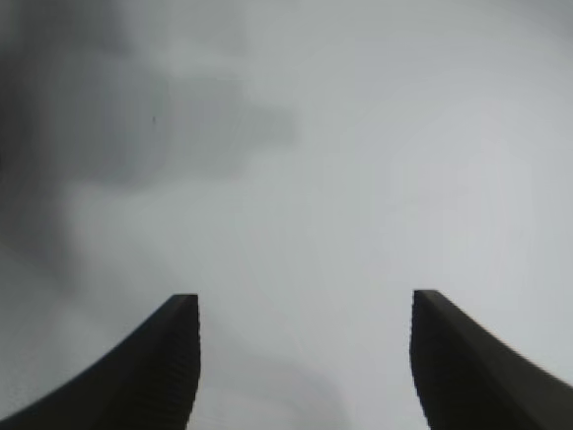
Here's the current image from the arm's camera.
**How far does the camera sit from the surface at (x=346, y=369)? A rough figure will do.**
34 centimeters.

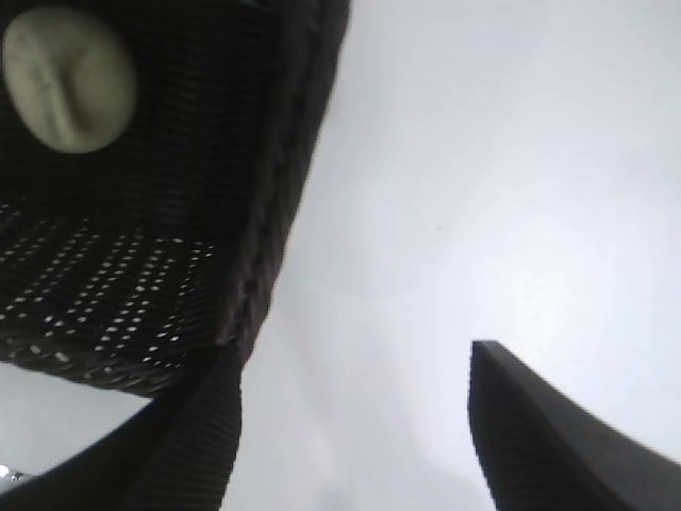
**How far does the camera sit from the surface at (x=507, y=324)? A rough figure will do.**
31 centimeters.

